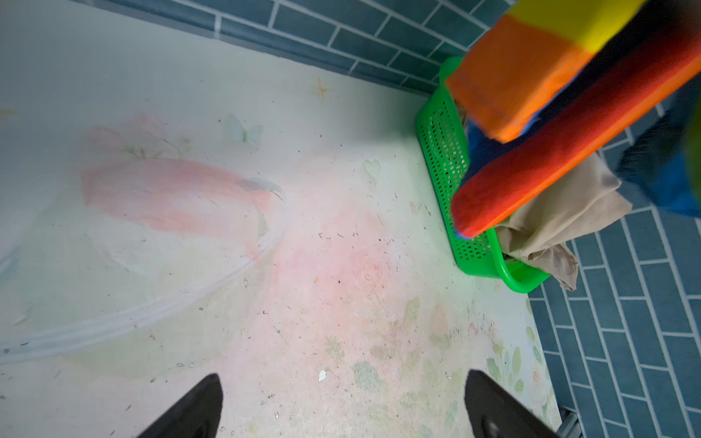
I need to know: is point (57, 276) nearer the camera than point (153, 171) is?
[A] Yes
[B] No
A
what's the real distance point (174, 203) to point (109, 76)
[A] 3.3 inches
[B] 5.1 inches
B
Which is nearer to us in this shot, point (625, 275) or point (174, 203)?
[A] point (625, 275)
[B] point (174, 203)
B
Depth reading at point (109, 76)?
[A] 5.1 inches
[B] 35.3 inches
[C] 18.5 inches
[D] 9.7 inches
D
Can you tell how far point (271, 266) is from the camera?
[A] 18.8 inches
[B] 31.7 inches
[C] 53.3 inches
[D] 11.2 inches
D
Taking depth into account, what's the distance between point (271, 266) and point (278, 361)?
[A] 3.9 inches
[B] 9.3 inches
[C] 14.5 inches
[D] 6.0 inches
A
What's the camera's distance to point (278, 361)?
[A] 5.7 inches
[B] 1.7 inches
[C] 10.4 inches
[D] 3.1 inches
C
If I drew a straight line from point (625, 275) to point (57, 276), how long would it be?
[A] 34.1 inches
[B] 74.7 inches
A
